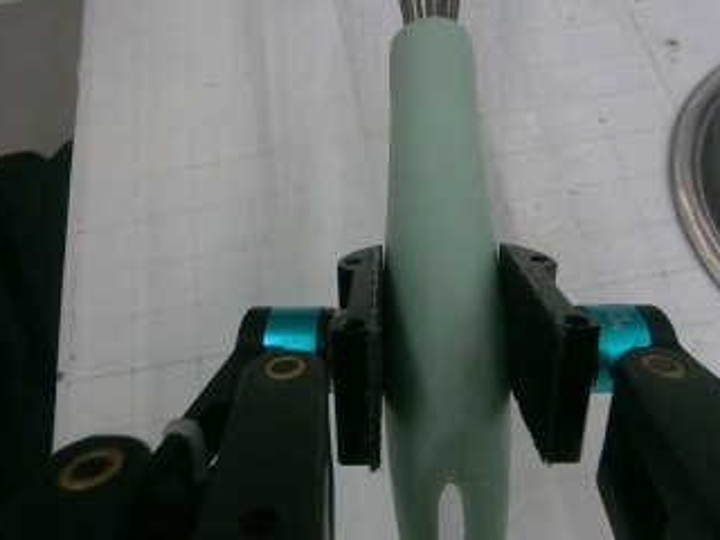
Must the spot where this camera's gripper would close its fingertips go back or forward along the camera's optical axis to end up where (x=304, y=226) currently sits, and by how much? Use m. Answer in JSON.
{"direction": "forward", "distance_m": 0.078}

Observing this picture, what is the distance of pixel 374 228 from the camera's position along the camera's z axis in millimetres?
185

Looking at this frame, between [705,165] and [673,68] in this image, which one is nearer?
[705,165]

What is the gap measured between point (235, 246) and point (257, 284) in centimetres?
1.9

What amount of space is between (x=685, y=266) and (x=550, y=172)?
0.059m

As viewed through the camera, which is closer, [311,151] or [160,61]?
[311,151]

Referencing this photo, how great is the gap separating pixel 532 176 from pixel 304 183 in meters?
0.089

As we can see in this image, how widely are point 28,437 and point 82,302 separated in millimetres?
143

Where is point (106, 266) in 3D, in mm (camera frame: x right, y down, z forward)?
(-97, -1, 193)

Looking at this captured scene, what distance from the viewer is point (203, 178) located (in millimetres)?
202

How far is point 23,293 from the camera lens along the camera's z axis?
0.318 metres

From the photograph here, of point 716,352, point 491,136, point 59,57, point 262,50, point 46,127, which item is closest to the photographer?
point 716,352

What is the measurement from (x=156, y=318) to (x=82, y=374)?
0.103ft

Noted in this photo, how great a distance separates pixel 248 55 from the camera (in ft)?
0.728

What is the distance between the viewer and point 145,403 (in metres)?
0.173

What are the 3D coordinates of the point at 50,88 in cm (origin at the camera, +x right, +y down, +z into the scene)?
(-67.0, -39.4, 110.0)

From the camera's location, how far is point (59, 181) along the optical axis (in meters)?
0.353

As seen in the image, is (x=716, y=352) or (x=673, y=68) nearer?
(x=716, y=352)

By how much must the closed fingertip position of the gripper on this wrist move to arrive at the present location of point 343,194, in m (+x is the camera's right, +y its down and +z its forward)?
(-0.022, -0.036, 0.080)

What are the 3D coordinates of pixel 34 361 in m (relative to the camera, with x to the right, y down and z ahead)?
(-0.191, 0.054, 0.300)

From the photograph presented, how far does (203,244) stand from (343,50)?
10.5cm

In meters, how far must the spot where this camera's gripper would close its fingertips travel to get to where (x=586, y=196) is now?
0.104

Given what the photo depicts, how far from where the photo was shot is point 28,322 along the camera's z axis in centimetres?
31.0

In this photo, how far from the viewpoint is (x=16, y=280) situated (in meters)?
0.321

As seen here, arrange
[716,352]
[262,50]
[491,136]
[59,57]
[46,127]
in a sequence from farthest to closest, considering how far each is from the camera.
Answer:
[59,57] → [46,127] → [262,50] → [491,136] → [716,352]

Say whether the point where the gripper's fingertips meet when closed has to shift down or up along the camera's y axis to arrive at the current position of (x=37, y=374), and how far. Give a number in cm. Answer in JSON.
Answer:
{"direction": "down", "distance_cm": 5.5}

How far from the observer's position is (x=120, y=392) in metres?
0.175
